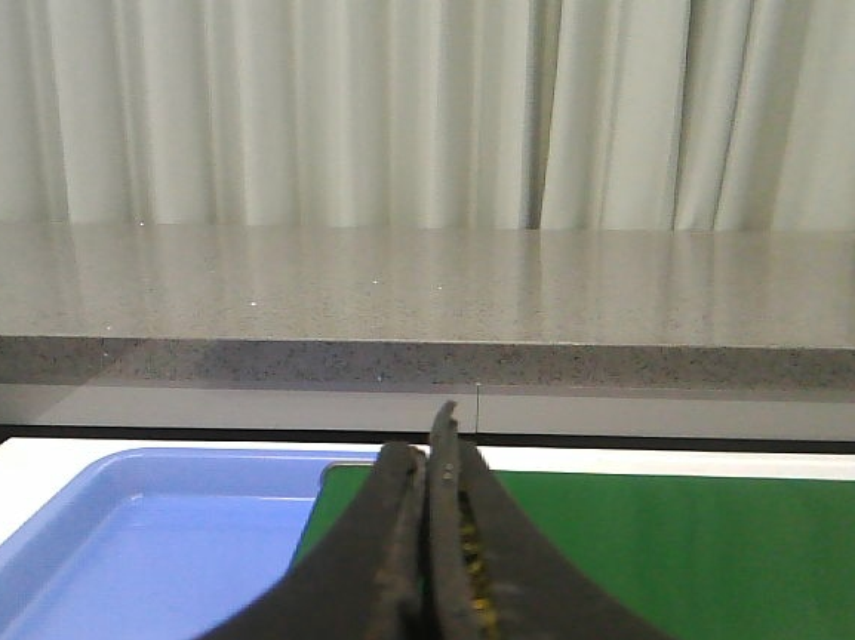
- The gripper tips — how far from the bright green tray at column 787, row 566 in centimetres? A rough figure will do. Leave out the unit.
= 31
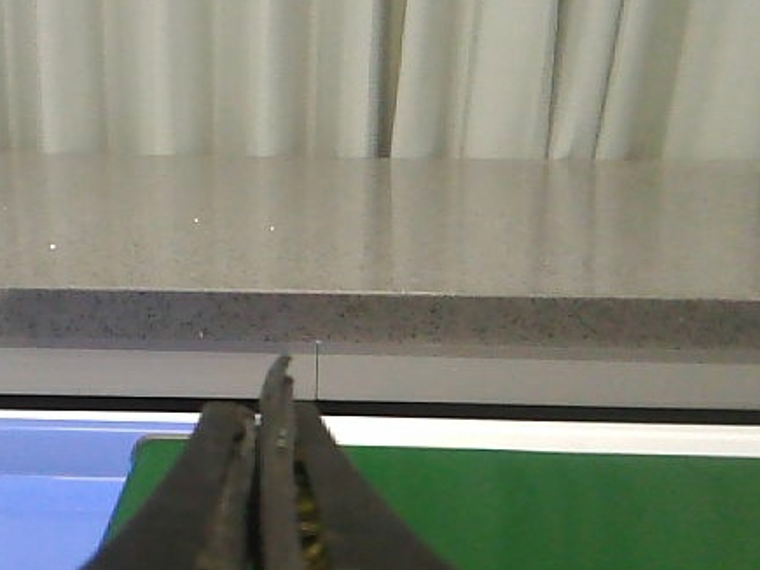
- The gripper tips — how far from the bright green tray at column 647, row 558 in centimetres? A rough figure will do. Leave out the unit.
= 30
